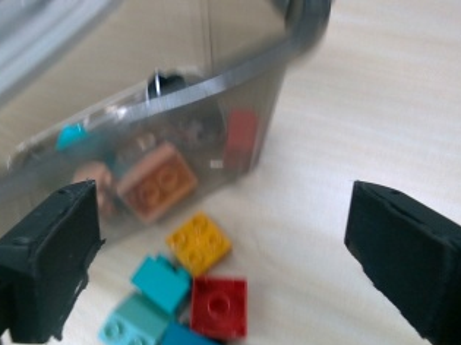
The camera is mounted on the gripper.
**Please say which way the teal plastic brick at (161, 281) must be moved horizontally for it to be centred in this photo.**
right

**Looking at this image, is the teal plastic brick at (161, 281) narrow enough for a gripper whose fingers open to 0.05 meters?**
yep

